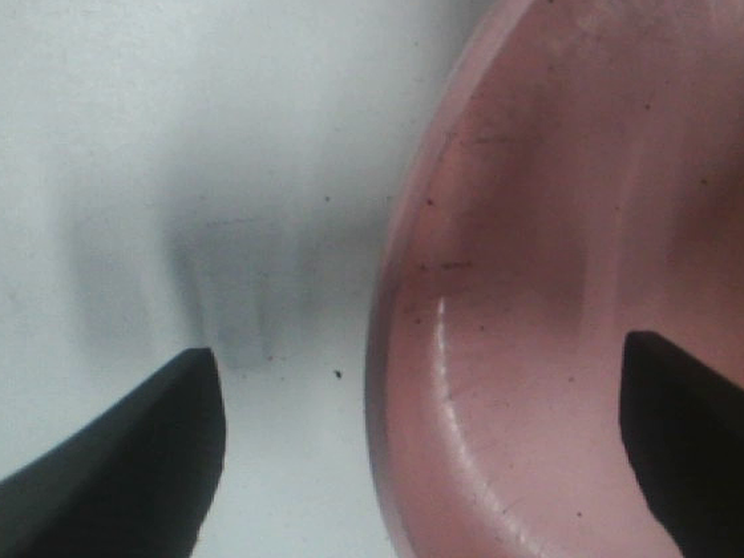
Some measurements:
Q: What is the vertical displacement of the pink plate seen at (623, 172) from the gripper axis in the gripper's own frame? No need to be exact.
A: up by 3 cm
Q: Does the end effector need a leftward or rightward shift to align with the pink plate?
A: right
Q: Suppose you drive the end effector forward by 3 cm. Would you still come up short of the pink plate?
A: no
